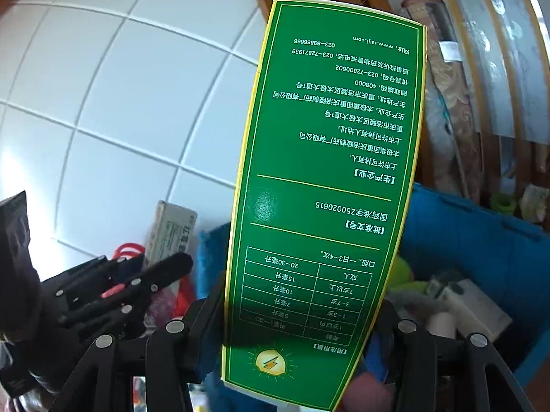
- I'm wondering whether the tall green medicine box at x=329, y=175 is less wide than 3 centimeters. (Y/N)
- N
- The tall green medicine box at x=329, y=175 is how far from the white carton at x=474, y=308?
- 31.2 centimeters
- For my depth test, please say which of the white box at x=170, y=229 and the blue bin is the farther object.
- The blue bin
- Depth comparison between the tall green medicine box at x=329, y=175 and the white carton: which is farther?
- The white carton
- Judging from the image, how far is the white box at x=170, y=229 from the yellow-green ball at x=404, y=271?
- 34.9 centimeters
